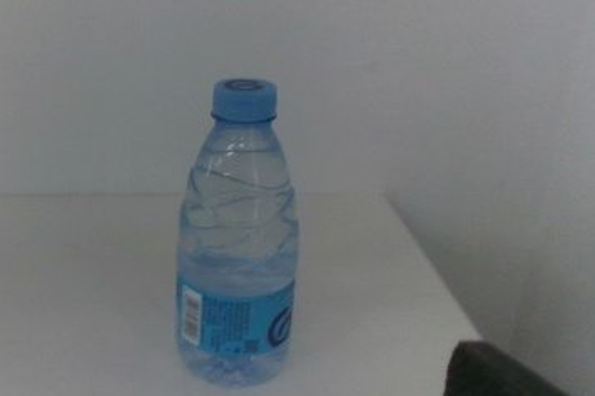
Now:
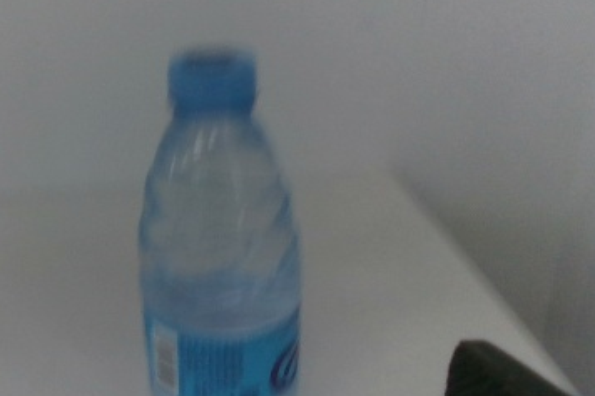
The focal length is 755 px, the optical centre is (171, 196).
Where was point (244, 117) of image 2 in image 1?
[266, 129]
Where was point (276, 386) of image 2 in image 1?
[272, 343]
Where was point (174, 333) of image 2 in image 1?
[199, 296]
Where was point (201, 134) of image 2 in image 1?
[234, 139]
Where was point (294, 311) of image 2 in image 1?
[290, 285]
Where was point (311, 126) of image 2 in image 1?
[315, 150]
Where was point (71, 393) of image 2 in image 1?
[109, 343]
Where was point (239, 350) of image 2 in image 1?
[248, 309]
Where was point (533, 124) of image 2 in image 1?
[504, 163]
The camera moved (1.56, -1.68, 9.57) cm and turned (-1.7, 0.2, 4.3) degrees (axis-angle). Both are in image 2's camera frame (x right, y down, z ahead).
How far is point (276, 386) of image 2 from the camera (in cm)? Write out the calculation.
Same point in image 1: (272, 343)
Lens distortion: small
Corrected for the turn = (272, 343) rotated by (1.7, -0.2, -4.3) degrees = (279, 312)
Parallax in y = 312 - 386 = -74 px
Pixels from centre = 312 - 196 = 116 px
Depth = (focal length * move down - pixels from centre * move ahead) / parallax = (755 * (-1.68) - 116 * 9.57) / (-74) = (-1268.4 - 1110.12) / (-74) = -2378.52 / (-74) = 32.1 cm
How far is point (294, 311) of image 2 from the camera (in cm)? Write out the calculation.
Same point in image 1: (290, 285)
Lens distortion: small
Corrected for the turn = (290, 285) rotated by (1.7, -0.2, -4.3) degrees = (292, 253)
Parallax in y = 253 - 311 = -58 px
Pixels from centre = 253 - 196 = 57 px
Depth = (focal length * move down - pixels from centre * move ahead) / parallax = (755 * (-1.68) - 57 * 9.57) / (-58) = (-1268.4 - 545.49) / (-58) = -1813.89 / (-58) = 31.3 cm
